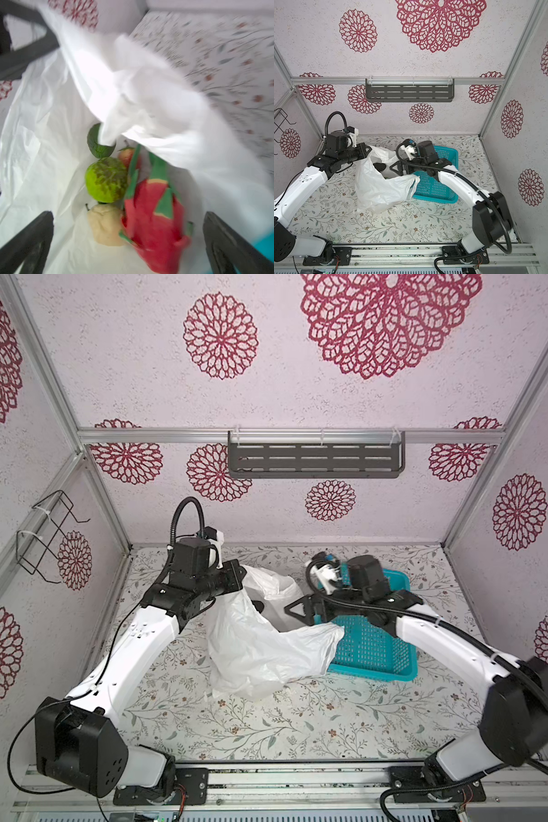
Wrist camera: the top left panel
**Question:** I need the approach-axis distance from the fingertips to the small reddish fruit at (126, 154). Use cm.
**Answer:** 20.9

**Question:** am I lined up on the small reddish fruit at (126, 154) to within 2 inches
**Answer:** Nope.

